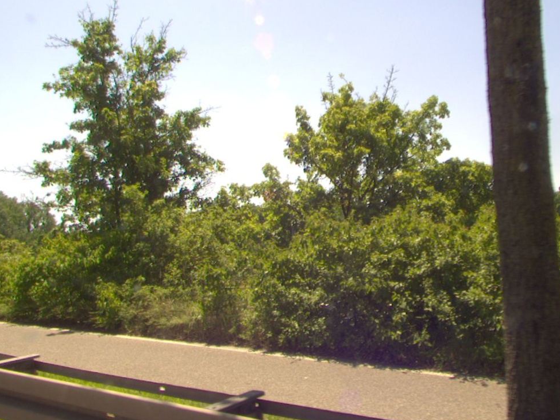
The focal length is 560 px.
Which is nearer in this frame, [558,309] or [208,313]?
[558,309]

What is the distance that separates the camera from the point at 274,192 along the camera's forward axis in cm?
958

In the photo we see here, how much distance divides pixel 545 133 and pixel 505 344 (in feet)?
11.7

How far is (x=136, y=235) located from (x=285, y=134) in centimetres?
318

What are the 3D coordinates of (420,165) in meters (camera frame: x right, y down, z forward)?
(2.62, -0.80, 10.48)

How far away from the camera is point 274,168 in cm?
991

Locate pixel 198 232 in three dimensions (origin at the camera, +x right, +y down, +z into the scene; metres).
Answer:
(-1.45, 0.40, 10.25)

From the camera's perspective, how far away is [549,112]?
2461 mm

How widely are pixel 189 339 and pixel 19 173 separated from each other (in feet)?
24.4

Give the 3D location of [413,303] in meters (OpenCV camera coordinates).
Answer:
(1.50, 1.01, 6.22)

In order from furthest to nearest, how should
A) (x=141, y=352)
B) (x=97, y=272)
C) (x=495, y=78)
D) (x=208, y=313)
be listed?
(x=97, y=272)
(x=208, y=313)
(x=141, y=352)
(x=495, y=78)

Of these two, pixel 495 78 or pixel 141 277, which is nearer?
pixel 495 78

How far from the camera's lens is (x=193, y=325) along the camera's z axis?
26.2 feet

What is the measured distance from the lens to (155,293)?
352 inches

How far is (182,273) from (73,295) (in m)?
2.02

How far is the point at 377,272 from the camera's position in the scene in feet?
21.4

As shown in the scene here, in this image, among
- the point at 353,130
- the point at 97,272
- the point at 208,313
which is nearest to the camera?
the point at 208,313

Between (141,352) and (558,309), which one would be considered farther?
(141,352)

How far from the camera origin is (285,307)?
23.5 feet

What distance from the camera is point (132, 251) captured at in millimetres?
10494

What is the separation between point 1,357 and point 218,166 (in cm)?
614

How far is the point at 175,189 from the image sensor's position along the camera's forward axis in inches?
476

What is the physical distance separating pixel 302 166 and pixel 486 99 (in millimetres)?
7421
